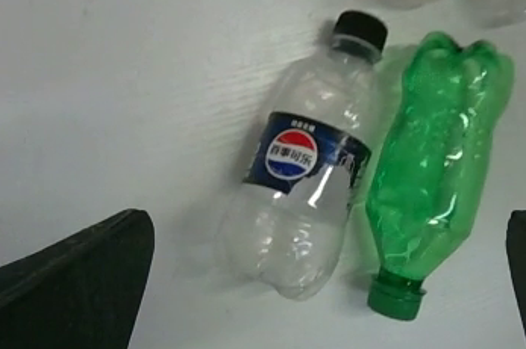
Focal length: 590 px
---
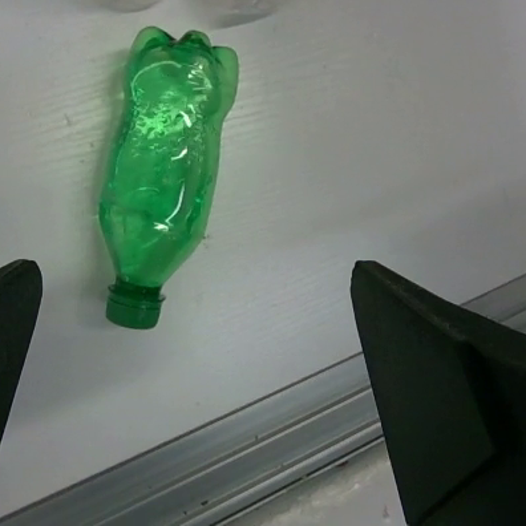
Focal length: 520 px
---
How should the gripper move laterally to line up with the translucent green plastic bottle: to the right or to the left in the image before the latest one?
right
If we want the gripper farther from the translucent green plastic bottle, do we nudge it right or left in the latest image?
right
